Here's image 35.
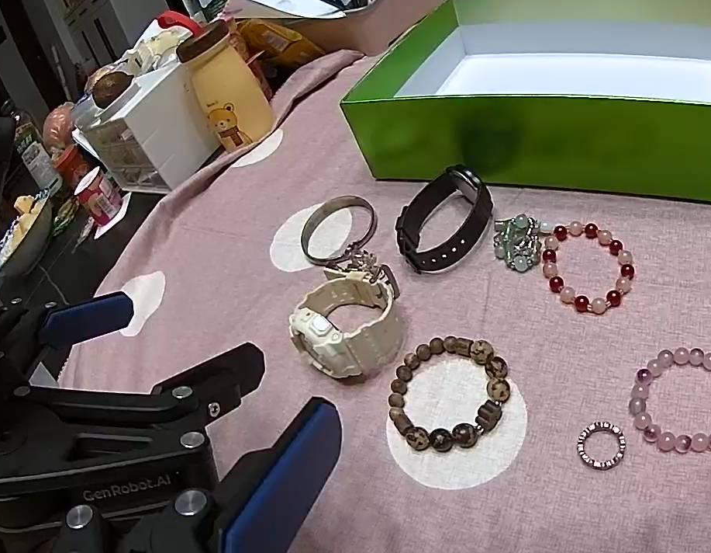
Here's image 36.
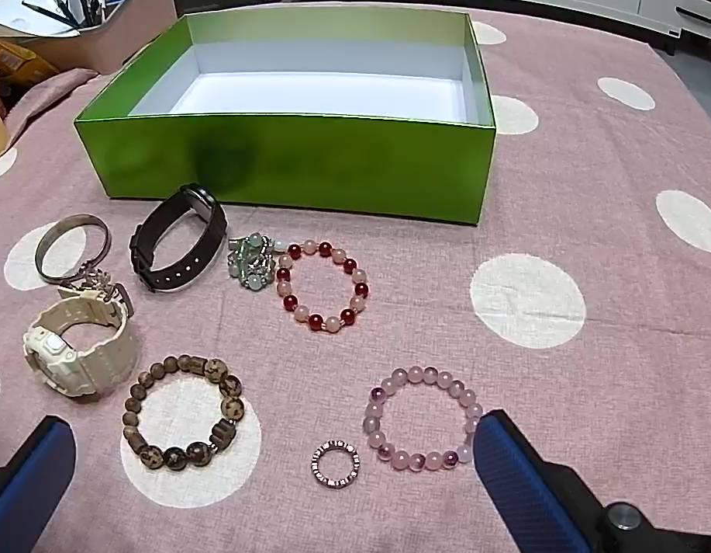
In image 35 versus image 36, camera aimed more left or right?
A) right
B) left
B
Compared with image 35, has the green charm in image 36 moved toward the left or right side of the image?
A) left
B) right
A
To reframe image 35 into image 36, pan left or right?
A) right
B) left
A
